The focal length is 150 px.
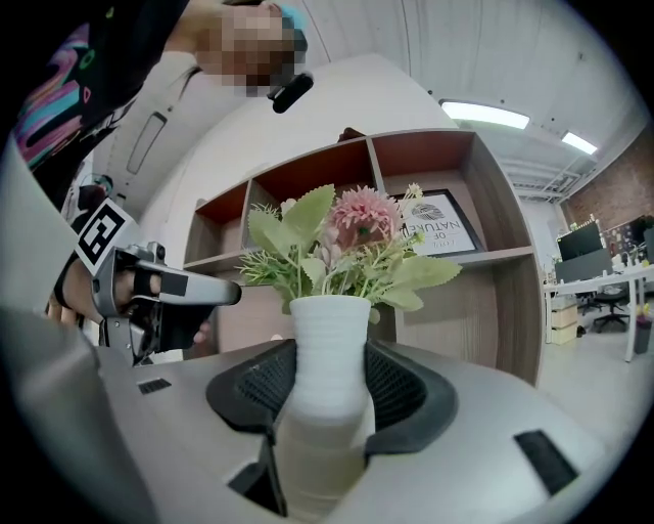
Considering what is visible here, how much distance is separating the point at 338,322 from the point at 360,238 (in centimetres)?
5.8

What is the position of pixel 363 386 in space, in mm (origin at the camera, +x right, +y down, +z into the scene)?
(25, 90, 91)

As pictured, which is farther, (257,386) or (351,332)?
(351,332)

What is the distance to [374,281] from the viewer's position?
0.359 ft

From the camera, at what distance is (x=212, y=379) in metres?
0.046

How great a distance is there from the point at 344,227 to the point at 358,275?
0.035 metres

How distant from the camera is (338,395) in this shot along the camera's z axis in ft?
0.270

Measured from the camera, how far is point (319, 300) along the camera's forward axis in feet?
0.314

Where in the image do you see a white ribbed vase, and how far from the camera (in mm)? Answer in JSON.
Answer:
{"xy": [328, 343], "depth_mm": 94}

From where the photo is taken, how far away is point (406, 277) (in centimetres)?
10.7

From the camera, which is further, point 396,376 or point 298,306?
point 298,306

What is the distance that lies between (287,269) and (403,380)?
10.0 cm

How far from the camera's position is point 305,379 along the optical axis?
0.091 m

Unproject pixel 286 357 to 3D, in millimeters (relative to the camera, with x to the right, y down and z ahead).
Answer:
(-27, 63, 89)

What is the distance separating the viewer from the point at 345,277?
108 mm

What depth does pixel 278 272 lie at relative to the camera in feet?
0.375

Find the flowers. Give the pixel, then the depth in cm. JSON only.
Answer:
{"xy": [343, 246], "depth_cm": 10.8}

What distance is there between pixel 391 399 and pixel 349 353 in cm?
4.0
